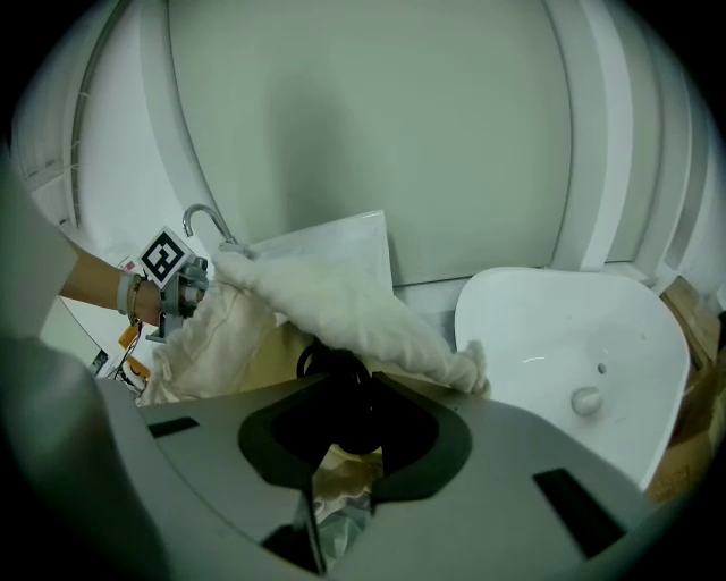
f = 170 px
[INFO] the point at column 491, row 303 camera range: 0.43 meters
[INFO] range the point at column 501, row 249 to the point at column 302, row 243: 0.79 meters
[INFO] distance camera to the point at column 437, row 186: 0.50 meters
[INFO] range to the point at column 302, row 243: 0.53 meters
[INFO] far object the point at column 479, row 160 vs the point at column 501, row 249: the point at column 501, row 249
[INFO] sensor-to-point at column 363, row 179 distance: 0.52 meters
